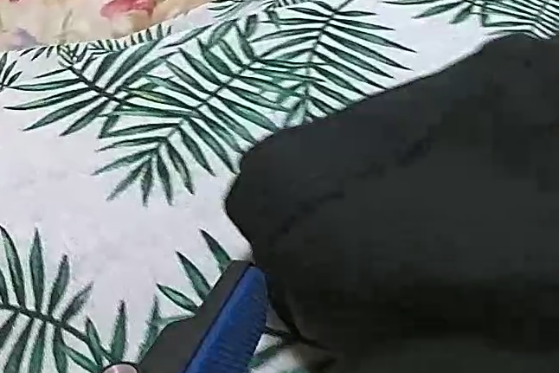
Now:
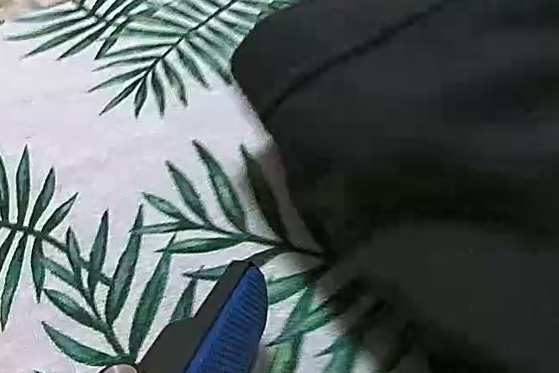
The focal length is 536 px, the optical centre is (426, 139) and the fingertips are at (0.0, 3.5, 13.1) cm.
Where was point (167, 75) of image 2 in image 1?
[172, 160]
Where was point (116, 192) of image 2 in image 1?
[131, 283]
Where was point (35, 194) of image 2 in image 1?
[50, 281]
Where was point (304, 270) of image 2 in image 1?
[314, 363]
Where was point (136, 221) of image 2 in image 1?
[152, 312]
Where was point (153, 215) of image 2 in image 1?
[168, 306]
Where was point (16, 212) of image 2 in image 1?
[32, 299]
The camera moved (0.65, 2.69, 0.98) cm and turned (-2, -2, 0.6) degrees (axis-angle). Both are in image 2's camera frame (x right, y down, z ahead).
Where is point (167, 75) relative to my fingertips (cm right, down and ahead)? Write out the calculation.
Same point in image 1: (172, 160)
Lens distortion: too large to triangulate
Depth ≈ 19.0 cm
Right of the camera ≈ -10.1 cm
Down from the camera ≈ -2.5 cm
From the fingertips = (right, down, depth) - fingertips = (-10.1, -2.5, 19.0) - (0.0, 3.5, 13.1) = (-10.1, -6.0, 5.9) cm
If I closed now, would that point be between the fingertips? no
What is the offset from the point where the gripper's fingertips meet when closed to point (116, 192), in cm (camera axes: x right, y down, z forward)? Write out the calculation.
Same point in image 1: (131, 283)
Lens distortion: too large to triangulate
Depth ≈ 15.3 cm
Right of the camera ≈ -10.1 cm
Down from the camera ≈ 1.7 cm
From the fingertips = (right, down, depth) - fingertips = (-10.1, 1.7, 15.3) - (0.0, 3.5, 13.1) = (-10.1, -1.8, 2.2) cm
If I closed now, would that point be between the fingertips? no
